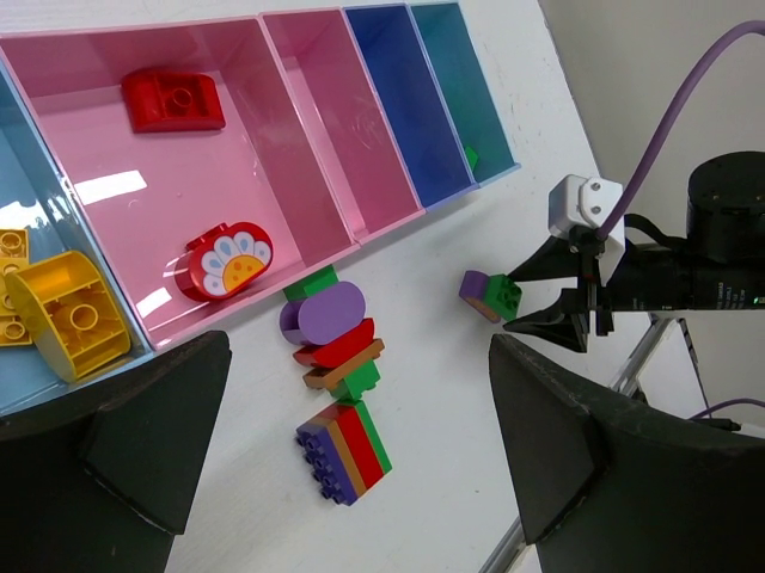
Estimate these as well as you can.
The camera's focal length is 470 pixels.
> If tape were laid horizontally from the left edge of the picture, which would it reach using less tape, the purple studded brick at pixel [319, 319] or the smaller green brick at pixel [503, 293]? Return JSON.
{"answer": "the purple studded brick"}
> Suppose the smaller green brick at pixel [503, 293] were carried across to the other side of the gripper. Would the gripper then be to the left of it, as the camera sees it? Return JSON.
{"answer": "no"}
